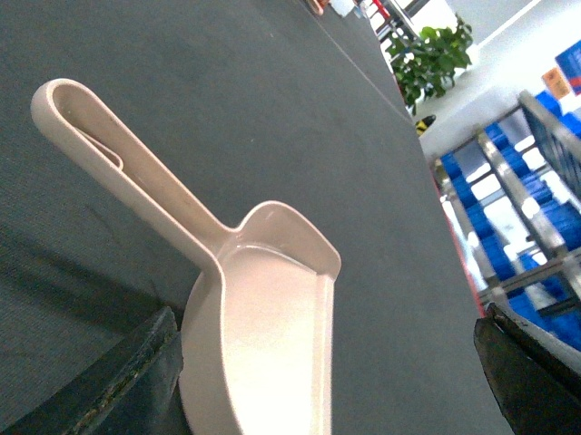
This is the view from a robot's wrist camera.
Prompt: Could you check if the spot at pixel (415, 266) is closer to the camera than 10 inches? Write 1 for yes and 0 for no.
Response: 0

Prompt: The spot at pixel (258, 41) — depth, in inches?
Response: 28.3 inches or so.

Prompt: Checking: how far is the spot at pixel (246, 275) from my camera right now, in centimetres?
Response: Roughly 32.6 centimetres.

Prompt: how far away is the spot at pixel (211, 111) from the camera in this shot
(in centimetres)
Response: 45.2 centimetres or so.

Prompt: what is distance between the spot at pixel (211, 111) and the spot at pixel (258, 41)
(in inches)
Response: Close to 13.7 inches.

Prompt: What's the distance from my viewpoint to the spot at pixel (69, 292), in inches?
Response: Close to 8.7 inches.

